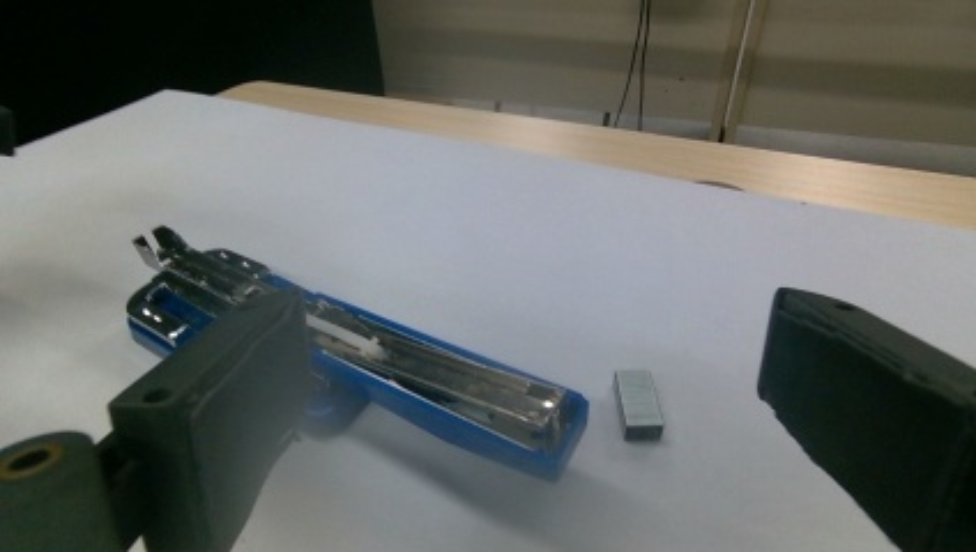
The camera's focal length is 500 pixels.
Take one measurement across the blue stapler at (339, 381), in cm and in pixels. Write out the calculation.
Real size ≈ 4.7 cm
Endpoints: (319, 431), (367, 314)
Size in pixels = √((367 − 319)² + (431 − 314)²) = 126 px
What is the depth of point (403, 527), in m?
0.153
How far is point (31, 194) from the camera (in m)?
0.360
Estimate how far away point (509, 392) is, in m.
0.143
